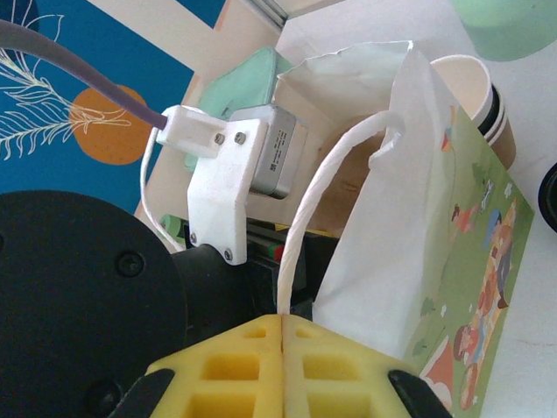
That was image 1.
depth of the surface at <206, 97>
77.7 centimeters.
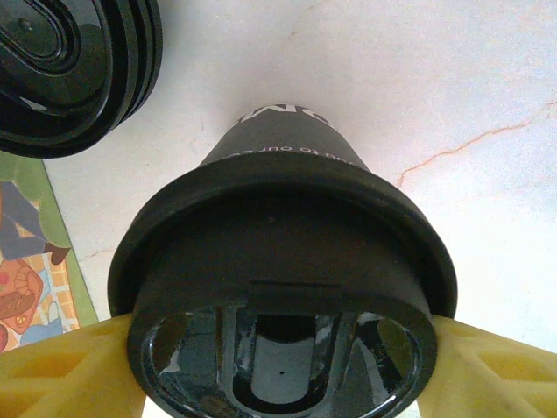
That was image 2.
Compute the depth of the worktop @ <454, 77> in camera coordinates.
16.0 centimeters.
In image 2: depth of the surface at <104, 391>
6.7 centimeters.
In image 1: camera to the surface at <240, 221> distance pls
16.0 centimeters.
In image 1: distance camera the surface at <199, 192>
18.3 centimeters.
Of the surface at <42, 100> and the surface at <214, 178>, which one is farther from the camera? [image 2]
The surface at <42, 100>.
